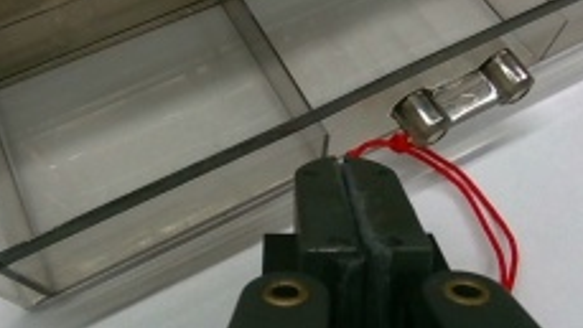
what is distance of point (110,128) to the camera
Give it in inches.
5.9in
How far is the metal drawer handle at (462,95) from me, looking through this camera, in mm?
134mm
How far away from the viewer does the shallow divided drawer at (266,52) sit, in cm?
14.7cm
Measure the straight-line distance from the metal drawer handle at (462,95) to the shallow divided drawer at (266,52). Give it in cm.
5.2cm
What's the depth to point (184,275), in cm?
13.2cm
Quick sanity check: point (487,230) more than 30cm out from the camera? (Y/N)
N
